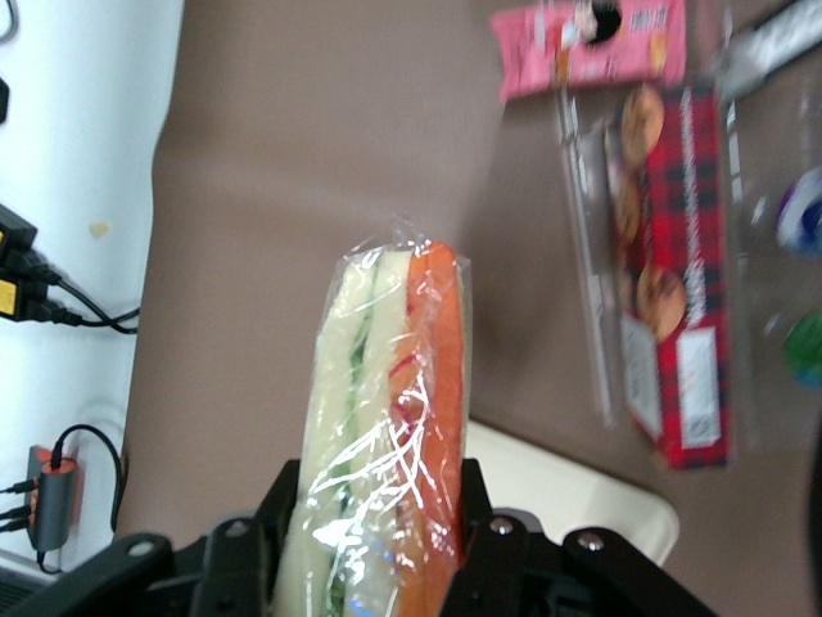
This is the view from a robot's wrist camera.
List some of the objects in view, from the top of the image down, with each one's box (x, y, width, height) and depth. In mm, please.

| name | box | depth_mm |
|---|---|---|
| pink snack packet | [491, 0, 195, 102] | 324 |
| clear plastic container | [556, 0, 266, 454] | 363 |
| red plaid cookie box | [605, 85, 126, 384] | 283 |
| black power adapter | [0, 204, 37, 61] | 468 |
| black power adapter | [0, 269, 48, 52] | 479 |
| white plastic tray | [466, 422, 213, 144] | 445 |

